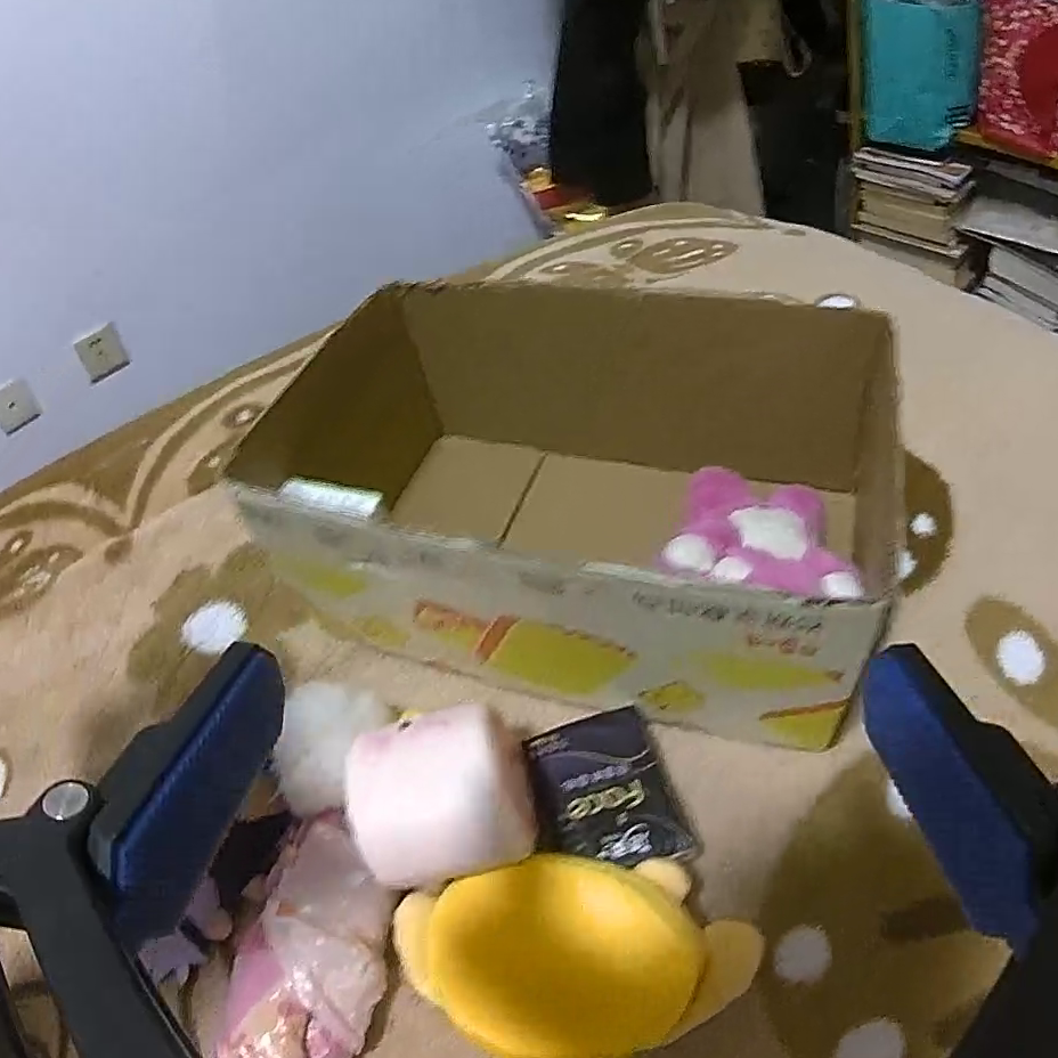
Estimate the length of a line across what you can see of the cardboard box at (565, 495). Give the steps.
True size ≈ 17.5 cm
Edge pixels: (542, 694), (590, 288)
Size in pixels = √((590 − 542)² + (694 − 288)²) = 409 px
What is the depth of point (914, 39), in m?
0.818
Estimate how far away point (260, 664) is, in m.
0.094
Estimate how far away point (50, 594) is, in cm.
35.0
